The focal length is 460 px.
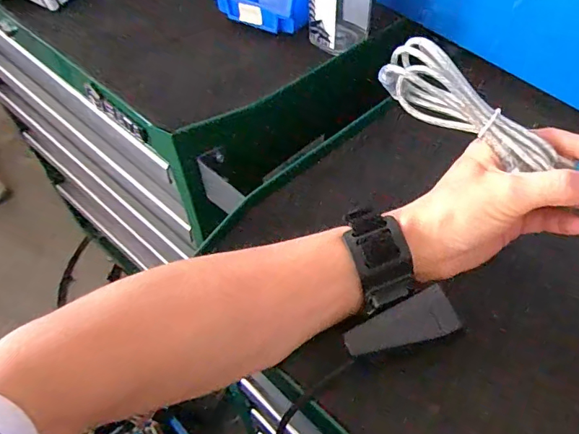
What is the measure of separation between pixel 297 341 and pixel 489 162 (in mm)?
167

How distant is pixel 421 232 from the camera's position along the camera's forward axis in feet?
0.898

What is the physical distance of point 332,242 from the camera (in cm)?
28.0

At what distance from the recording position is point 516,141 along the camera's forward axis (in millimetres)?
272

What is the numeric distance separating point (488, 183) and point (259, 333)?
0.165 m

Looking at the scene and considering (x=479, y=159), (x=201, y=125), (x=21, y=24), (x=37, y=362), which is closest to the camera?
(x=37, y=362)

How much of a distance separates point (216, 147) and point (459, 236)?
26.1cm

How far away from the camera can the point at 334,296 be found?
10.92 inches

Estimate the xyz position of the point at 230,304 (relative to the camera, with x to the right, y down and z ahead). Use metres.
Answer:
(-0.032, 0.051, 0.272)

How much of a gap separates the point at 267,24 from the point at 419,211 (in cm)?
34.9

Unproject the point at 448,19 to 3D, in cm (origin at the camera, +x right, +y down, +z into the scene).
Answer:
(19.2, -23.5, 52.4)

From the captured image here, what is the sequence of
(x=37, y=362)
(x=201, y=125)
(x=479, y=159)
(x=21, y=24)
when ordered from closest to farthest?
1. (x=37, y=362)
2. (x=479, y=159)
3. (x=201, y=125)
4. (x=21, y=24)

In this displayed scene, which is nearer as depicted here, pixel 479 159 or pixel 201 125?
pixel 479 159

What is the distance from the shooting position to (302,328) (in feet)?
0.920

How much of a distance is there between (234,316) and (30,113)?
0.701 meters

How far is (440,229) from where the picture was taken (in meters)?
0.270

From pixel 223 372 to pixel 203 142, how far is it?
0.774ft

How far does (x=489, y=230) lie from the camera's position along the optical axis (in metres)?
0.263

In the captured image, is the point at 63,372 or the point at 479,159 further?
the point at 479,159

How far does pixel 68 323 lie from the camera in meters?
0.261

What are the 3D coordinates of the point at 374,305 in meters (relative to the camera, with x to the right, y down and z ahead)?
(0.054, 0.055, 0.277)

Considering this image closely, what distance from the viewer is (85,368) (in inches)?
10.15

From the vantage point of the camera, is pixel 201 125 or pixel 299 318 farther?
pixel 201 125
